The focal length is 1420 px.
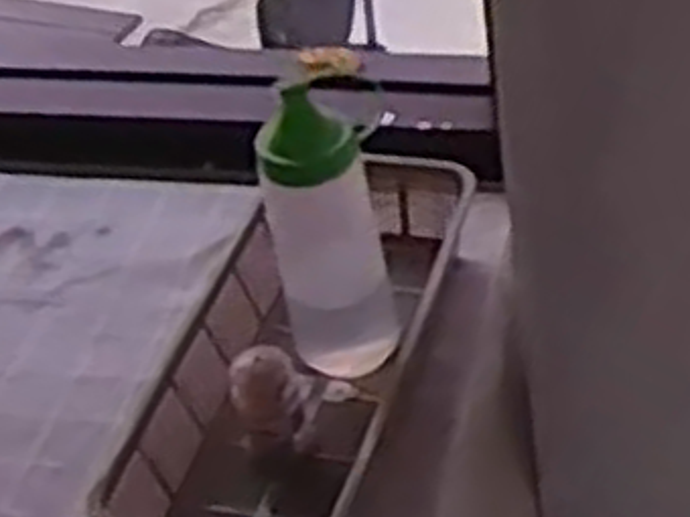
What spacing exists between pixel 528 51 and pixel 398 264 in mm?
299

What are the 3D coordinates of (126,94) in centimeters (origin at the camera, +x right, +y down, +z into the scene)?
(-18.2, -13.8, 122.1)

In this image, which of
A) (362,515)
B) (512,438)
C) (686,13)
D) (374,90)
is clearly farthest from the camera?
(374,90)

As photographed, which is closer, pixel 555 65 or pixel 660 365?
pixel 555 65

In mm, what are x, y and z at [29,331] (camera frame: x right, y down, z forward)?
(-225, 52, 1050)

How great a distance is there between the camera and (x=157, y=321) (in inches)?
40.76

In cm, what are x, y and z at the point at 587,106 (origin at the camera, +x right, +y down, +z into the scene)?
(13.4, -8.5, 78.2)

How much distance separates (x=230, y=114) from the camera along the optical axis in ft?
3.85

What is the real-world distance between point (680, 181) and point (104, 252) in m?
0.48

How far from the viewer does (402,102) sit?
110.0 centimetres

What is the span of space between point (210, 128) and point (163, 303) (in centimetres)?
18.4

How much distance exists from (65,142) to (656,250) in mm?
574

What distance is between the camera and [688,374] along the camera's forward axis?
89.4cm

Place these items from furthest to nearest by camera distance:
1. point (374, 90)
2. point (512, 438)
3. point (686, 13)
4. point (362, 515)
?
point (374, 90), point (512, 438), point (362, 515), point (686, 13)

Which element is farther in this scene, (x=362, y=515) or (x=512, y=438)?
(x=512, y=438)

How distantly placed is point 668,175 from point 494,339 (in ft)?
0.77

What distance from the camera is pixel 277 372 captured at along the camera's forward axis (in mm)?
877

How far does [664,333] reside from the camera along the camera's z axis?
88.2 cm

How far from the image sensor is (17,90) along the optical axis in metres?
1.26

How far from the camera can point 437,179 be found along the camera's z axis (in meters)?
1.03

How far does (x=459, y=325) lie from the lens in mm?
1002

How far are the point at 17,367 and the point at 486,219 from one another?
34.7cm

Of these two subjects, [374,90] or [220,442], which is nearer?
[220,442]
